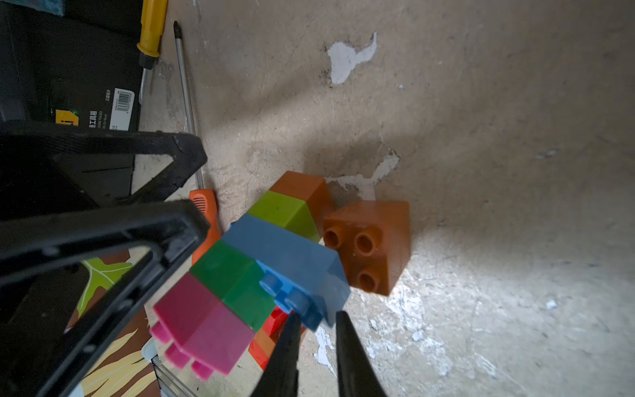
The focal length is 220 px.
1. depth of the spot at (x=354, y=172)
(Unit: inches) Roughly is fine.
5
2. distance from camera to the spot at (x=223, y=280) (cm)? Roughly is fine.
9
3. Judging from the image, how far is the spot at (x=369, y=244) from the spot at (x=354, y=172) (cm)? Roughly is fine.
5
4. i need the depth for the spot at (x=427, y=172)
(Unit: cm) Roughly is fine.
11
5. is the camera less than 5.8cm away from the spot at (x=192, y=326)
No
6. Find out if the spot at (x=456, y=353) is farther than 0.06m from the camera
Yes
